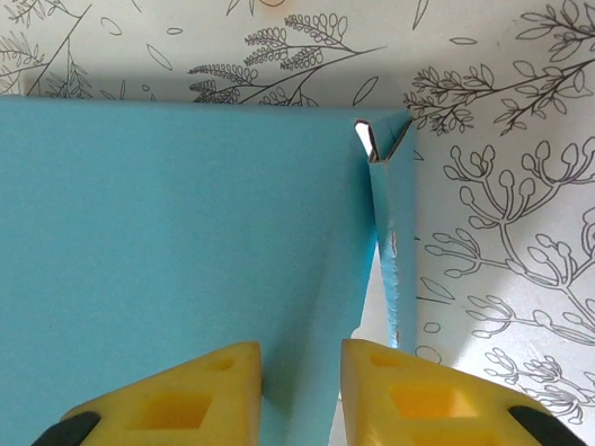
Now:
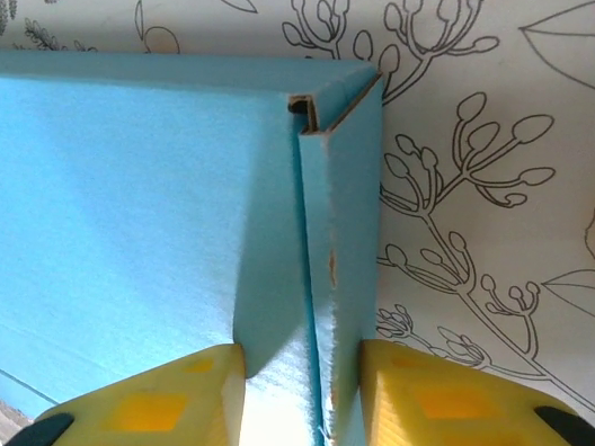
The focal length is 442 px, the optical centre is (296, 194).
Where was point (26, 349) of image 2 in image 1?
hidden
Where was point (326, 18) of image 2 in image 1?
[477, 163]
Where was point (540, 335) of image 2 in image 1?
out of view
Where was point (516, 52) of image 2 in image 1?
out of view
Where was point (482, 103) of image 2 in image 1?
out of view
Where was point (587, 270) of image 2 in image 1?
out of view
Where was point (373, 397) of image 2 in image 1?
on the gripper
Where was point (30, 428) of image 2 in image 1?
on the gripper
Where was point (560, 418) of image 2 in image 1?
on the gripper
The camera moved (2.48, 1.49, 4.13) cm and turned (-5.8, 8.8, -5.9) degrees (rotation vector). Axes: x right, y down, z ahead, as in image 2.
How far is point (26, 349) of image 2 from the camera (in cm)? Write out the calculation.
Same point in image 1: hidden, so can't triangulate
Depth ≈ 14.9 cm
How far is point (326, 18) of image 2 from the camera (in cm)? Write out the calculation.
Same point in image 1: (477, 163)
Lens distortion: small
Without the rotation = (477, 163) rotated by (5.8, -8.8, 5.9) degrees = (408, 135)
Parallax in y = 135 − 18 = 117 px
Pixels from centre = 135 − 194 = -59 px
Depth = (focal length × move down − pixels from centre × move ahead) ÷ parallax = (442 × 1.49 − (-59) × 4.13) ÷ 117 = (658.58 − (-243.67)) ÷ 117 = 902.25 ÷ 117 = 7.7 cm
